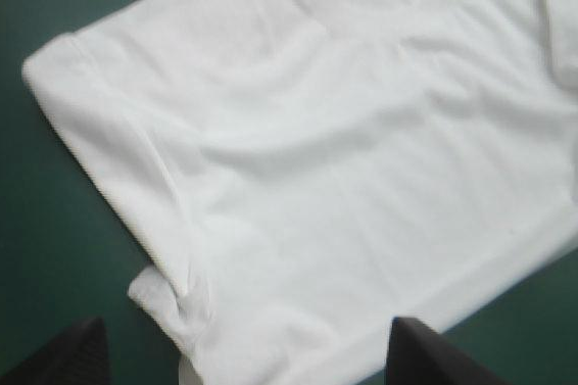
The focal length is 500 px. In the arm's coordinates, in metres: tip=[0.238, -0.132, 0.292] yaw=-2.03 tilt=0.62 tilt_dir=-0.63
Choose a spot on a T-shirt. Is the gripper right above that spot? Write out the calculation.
T-shirt: pixel (327, 169)
Going straight down, the gripper lands at: (213, 351)
Offset right in the image ~ 0.086 m
Offset up in the image ~ 0.125 m
Image right, in the arm's axes = (cos(yaw), sin(yaw)) = (cos(-2.03), sin(-2.03)) = (-0.443, -0.896)
Image up, in the arm's axes = (-sin(yaw), cos(yaw)) = (0.896, -0.443)
Move = offset right * image right + offset up * image up = 0.086 * (-0.443, -0.896) + 0.125 * (0.896, -0.443) = (0.074, -0.132) m
New position = tip + move = (0.238, -0.132) + (0.074, -0.132) = (0.312, -0.264) m
Length of the move = sqrt(0.074**2 + (-0.132)**2) = 0.151 m
Lined up (within 0.02 m)? 0.151 >= 0.02, so no
